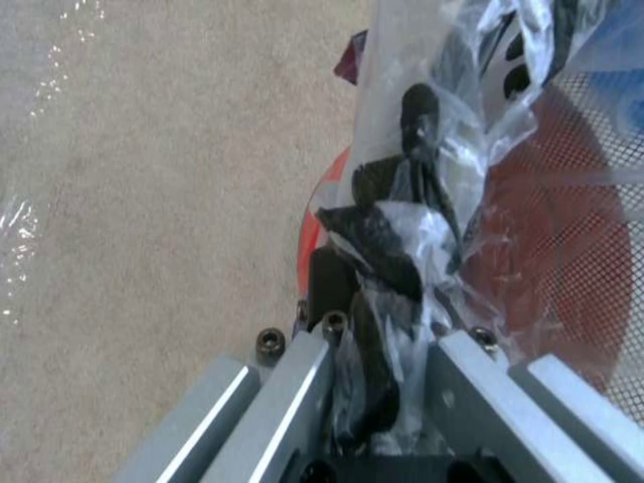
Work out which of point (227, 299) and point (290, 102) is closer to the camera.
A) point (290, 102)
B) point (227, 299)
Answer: B)
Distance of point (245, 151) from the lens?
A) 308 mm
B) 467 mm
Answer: B)
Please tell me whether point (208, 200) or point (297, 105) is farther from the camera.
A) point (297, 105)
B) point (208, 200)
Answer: A)
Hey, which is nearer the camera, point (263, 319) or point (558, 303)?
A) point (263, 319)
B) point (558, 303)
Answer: B)
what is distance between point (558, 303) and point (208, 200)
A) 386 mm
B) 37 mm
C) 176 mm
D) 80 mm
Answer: A)
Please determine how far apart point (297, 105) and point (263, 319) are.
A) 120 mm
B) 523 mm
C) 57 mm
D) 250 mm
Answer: D)
